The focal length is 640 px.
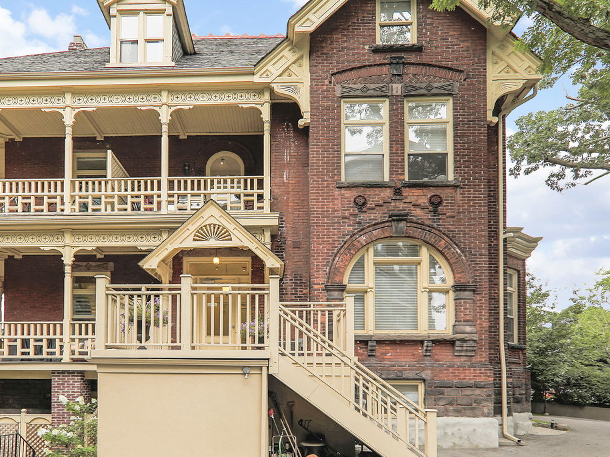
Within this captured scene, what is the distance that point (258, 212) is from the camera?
15153 mm

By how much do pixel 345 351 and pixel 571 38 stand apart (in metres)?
7.47

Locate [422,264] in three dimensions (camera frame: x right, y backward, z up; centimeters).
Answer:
(262, -1493, -81)

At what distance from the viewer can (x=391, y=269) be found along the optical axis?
1507 centimetres

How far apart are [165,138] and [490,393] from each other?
943 centimetres

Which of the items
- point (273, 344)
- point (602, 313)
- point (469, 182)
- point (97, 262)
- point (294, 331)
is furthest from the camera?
point (602, 313)

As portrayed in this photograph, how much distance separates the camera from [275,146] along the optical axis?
52.8ft

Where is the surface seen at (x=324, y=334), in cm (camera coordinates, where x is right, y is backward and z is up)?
(36, -1285, -208)

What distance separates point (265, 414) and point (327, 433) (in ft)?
8.41

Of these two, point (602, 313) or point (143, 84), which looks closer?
point (143, 84)

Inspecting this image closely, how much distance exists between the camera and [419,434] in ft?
45.3

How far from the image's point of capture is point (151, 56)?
16.8 m

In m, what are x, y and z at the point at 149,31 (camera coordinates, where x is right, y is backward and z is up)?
(-4.18, -16.79, 5.27)

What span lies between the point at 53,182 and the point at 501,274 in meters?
11.7

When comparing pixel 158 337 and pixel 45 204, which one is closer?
pixel 158 337

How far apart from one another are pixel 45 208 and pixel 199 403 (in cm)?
796

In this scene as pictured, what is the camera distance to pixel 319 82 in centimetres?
1530

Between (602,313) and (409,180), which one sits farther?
(602,313)

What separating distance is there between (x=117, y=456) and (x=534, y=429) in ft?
40.7

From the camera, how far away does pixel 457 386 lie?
14.5 meters

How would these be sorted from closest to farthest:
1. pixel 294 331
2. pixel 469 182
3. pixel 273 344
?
pixel 273 344 → pixel 294 331 → pixel 469 182

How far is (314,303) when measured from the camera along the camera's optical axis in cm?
1091

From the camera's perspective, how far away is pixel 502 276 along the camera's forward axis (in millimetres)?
15422
